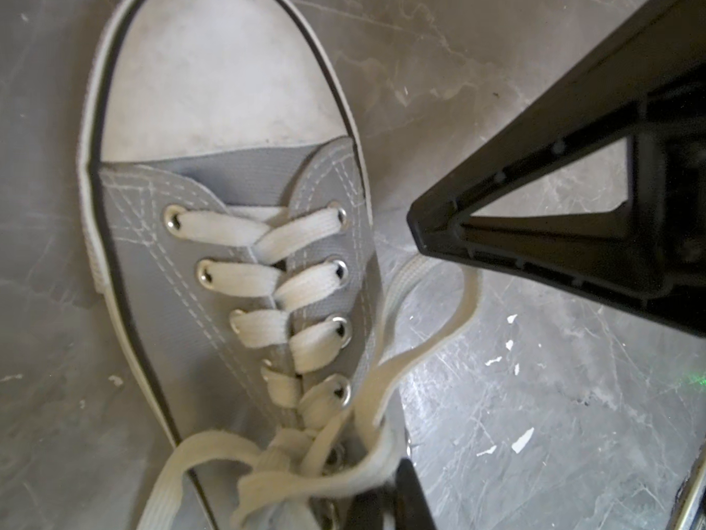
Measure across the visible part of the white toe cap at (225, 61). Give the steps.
Real size ≈ 5.6 cm
Edges: (112, 73), (314, 53)
Apparent size = sqrt((314 - 112)^2 + (73 - 53)^2) = 203 px
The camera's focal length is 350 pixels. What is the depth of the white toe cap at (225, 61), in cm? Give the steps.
Depth = focal length * real size / apparent size = 350 * 5.6 / 203 = 9.7 cm
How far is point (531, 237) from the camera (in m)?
0.103
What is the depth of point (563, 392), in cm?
20.0
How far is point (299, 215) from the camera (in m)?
0.102
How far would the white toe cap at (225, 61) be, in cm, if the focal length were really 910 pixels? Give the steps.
Depth = focal length * real size / apparent size = 910 * 5.6 / 203 = 25.1 cm
